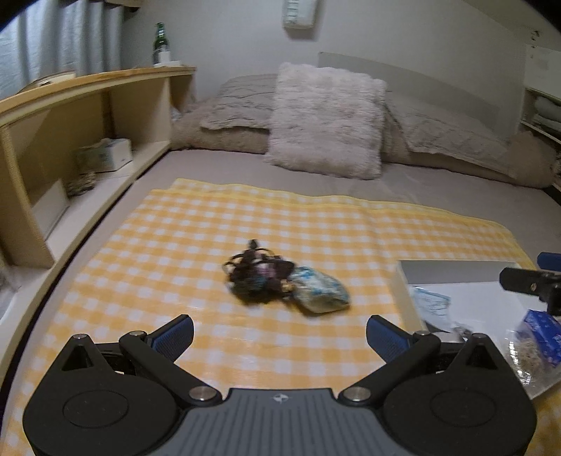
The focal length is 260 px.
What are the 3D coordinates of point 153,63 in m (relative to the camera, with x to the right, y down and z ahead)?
(-0.534, -0.819, 0.788)

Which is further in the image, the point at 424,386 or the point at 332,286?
the point at 332,286

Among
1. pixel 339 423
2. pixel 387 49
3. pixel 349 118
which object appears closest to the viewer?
pixel 339 423

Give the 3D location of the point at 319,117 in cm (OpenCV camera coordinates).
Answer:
(11.7, -40.4, 67.9)

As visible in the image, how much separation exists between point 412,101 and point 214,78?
906mm

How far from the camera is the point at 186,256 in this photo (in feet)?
1.333

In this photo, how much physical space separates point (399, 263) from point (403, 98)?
38.53 inches

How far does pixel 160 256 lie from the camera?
39.7 centimetres

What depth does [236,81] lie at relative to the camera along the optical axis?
2.817ft

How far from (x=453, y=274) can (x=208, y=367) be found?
1.367ft

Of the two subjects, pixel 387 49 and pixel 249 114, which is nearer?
pixel 249 114

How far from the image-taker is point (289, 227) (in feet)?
1.688

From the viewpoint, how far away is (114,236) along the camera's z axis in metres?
0.414

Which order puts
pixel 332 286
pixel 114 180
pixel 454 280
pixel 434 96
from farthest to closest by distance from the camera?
pixel 434 96, pixel 114 180, pixel 454 280, pixel 332 286

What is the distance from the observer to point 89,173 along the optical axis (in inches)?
20.23

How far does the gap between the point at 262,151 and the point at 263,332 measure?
0.690 metres

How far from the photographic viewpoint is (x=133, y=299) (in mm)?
317

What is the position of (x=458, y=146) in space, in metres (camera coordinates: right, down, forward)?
(0.735, -0.452, 0.821)

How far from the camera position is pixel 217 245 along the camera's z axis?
1.451ft

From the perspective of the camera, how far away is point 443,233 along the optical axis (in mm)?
526

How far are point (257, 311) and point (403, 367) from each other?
0.282 metres

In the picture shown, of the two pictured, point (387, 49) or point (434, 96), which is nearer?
point (387, 49)

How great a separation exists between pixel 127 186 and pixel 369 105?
0.720 m
